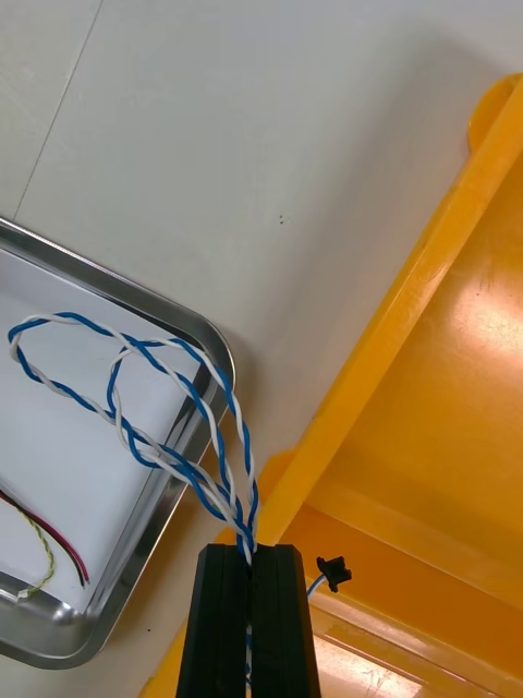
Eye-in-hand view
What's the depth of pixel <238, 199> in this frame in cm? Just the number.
24.8
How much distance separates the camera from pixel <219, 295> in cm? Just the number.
26.1
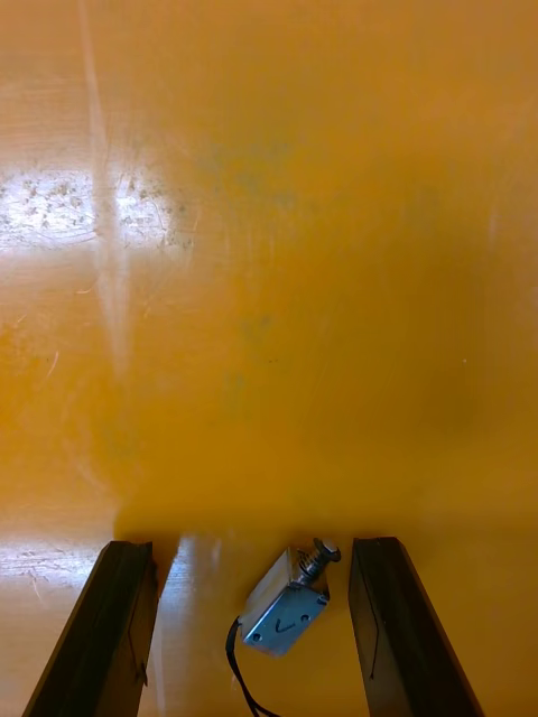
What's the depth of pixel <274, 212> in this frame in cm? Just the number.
8.4
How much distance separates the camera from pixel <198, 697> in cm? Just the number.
10.9
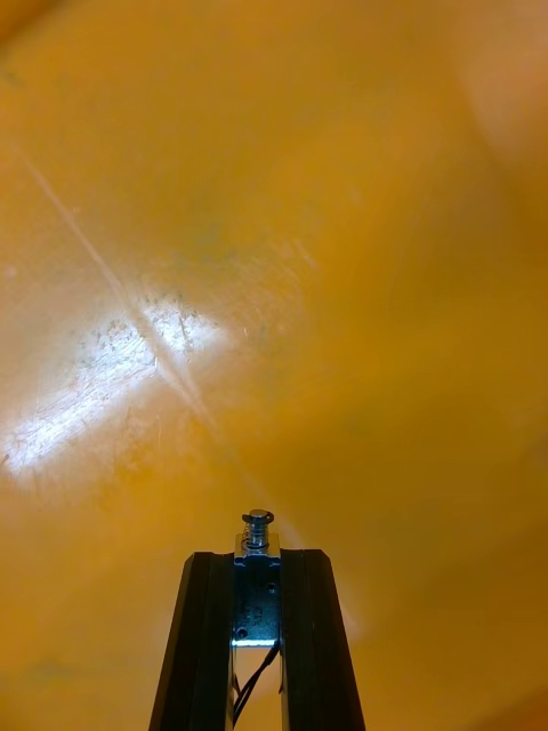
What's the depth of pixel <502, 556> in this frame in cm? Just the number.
14.5
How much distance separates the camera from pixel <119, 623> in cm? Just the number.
15.1
